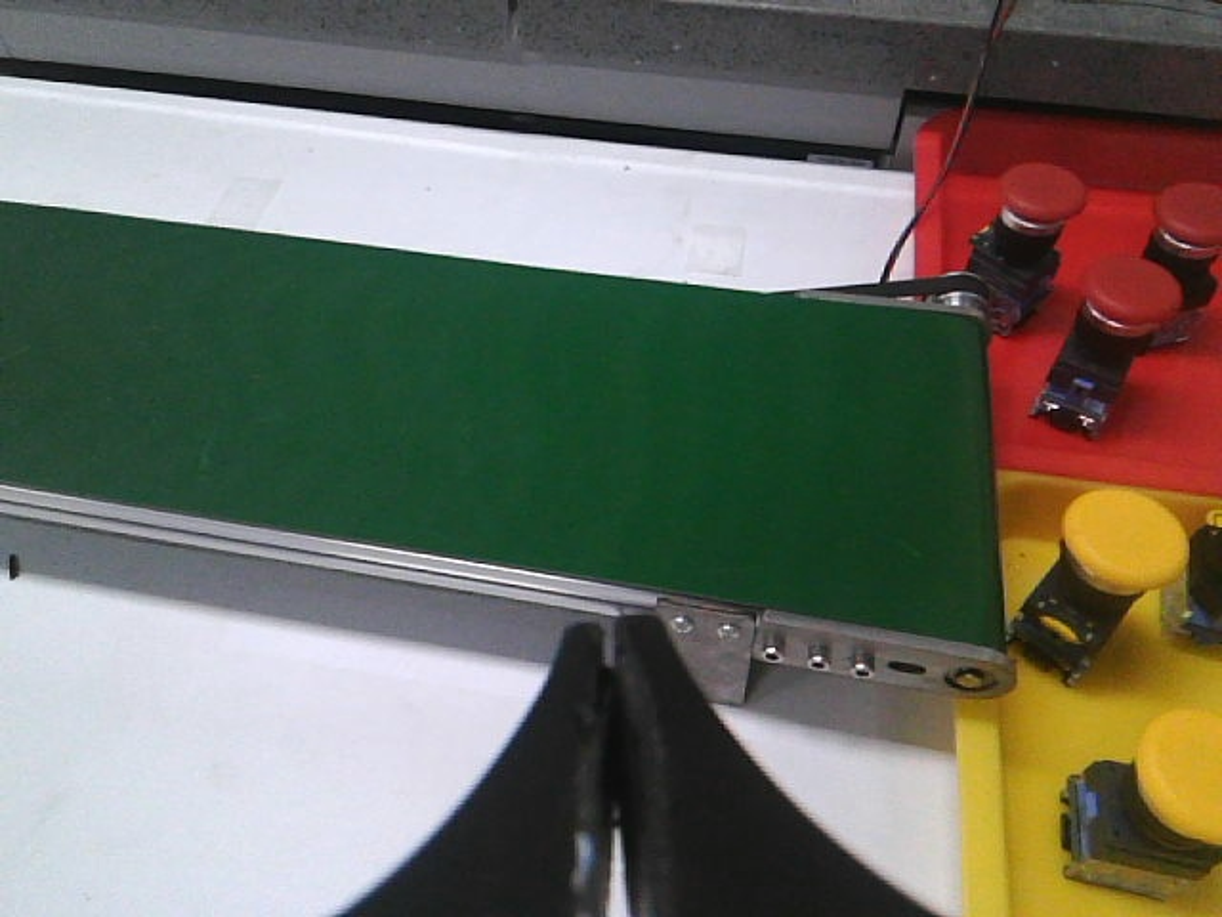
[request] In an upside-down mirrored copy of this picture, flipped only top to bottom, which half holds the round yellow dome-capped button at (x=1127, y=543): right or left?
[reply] right
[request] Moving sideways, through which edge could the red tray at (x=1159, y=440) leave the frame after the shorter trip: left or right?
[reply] right
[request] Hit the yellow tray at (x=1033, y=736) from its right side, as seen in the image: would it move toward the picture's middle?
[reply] yes
